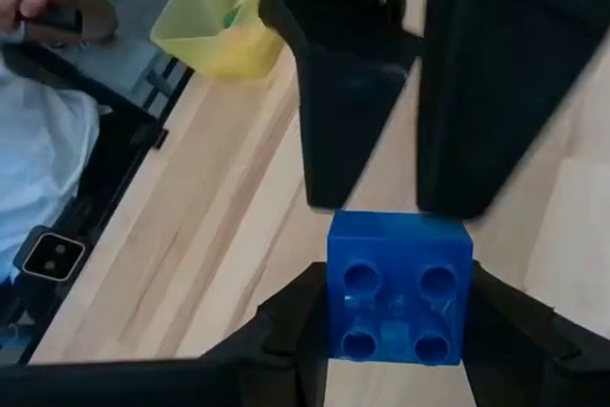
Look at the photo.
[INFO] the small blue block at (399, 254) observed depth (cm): 8.5
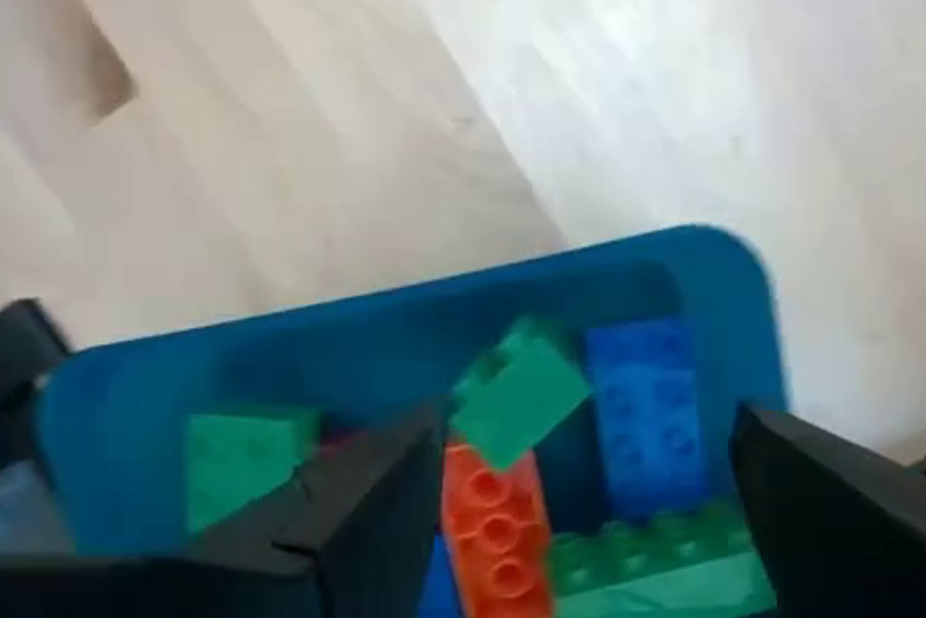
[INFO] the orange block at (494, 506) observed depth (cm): 20.7
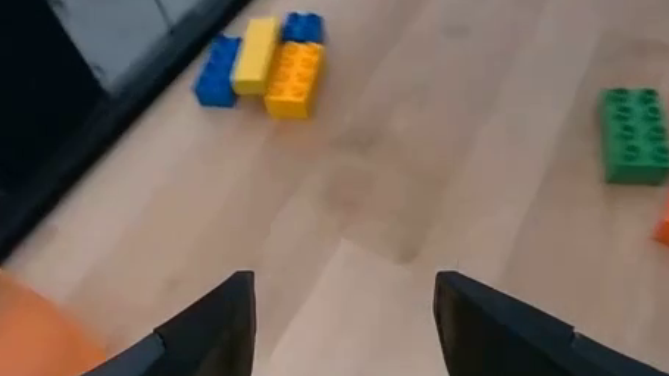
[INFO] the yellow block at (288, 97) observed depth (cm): 35.6
